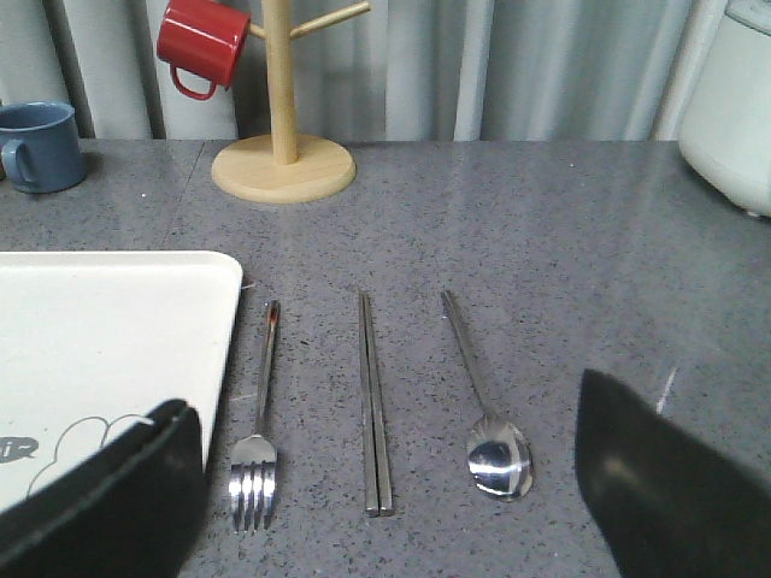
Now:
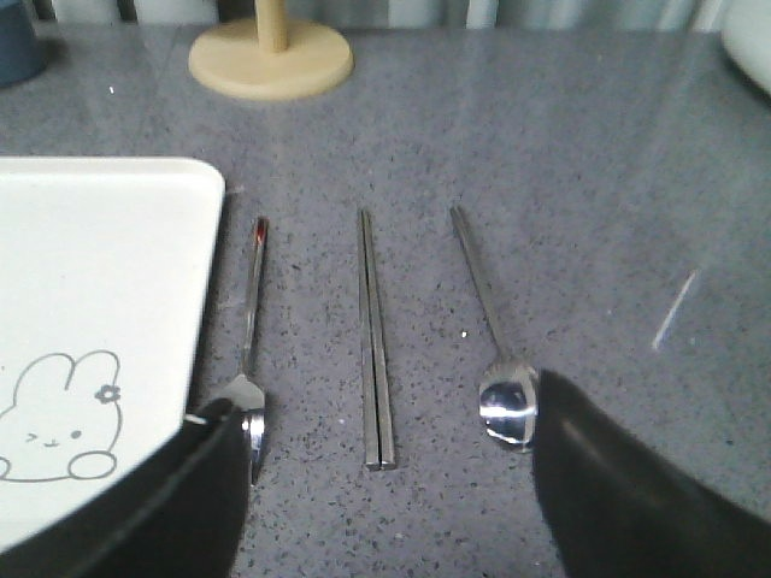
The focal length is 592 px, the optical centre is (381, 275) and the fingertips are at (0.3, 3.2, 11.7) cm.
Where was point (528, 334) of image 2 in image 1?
[511, 398]
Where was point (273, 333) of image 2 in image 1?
[284, 399]
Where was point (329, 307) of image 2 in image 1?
[333, 377]
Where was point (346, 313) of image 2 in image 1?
[348, 382]
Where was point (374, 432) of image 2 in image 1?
[373, 482]
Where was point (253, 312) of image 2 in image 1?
[266, 381]
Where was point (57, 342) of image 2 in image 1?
[93, 408]
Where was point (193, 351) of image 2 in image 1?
[212, 414]
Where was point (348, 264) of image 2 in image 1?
[350, 339]
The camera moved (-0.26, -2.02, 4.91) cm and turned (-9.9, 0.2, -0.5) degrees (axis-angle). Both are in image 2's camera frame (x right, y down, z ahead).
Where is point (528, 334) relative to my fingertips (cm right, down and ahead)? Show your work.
In image 1: (511, 398)
Lens distortion: small
With the camera's turn undone = (511, 398) rotated by (9.9, -0.2, 0.5) degrees = (506, 295)
Disparity in y = 295 - 334 = -39 px
Pixels from centre = 295 - 275 = 20 px
Depth = (focal length * move down - pixels from centre * move ahead) / disparity = (592 * (-2.02) - 20 * 4.91) / (-39) = (-1195.84 - 98.2) / (-39) = -1294.04 / (-39) = 33.2 cm
Right of the camera = (x - centre x) * depth / focal length = (528 - 381) * 33.2 / 592 = 8.2 cm
Down from the camera = (y - centre y) * depth / focal length = (334 - 275) * 33.2 / 592 = 3.3 cm
From the fingertips = (right, down, depth) - fingertips = (8.2, 3.3, 33.2) - (0.3, 3.2, 11.7) = (7.9, 0.1, 21.5) cm
Between the fingers? no
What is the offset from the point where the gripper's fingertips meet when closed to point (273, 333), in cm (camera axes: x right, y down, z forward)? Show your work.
In image 1: (284, 399)
Lens distortion: small
With the camera's turn undone = (284, 399) rotated by (9.9, -0.2, 0.5) degrees = (283, 294)
Disparity in y = 294 - 333 = -39 px
Pixels from centre = 294 - 275 = 19 px
Depth = (focal length * move down - pixels from centre * move ahead) / disparity = (592 * (-2.02) - 19 * 4.91) / (-39) = (-1195.84 - 93.29) / (-39) = -1289.13 / (-39) = 33.1 cm
Right of the camera = (x - centre x) * depth / focal length = (273 - 381) * 33.1 / 592 = -6.0 cm
Down from the camera = (y - centre y) * depth / focal length = (333 - 275) * 33.1 / 592 = 3.2 cm
From the fingertips = (right, down, depth) - fingertips = (-6.0, 3.2, 33.1) - (0.3, 3.2, 11.7) = (-6.3, 0.0, 21.4) cm
Between the fingers? no
